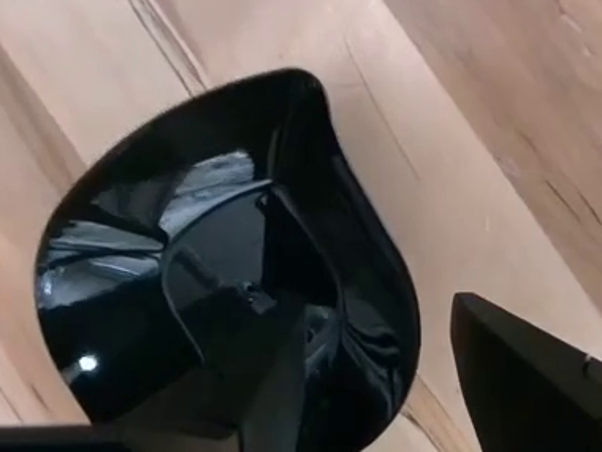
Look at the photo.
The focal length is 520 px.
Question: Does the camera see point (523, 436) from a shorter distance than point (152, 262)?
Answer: Yes

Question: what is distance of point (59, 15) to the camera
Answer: 14.1cm

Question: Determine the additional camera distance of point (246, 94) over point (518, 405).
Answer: 3.2cm

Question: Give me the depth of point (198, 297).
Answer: 11.5cm

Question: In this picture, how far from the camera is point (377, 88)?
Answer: 11.9cm

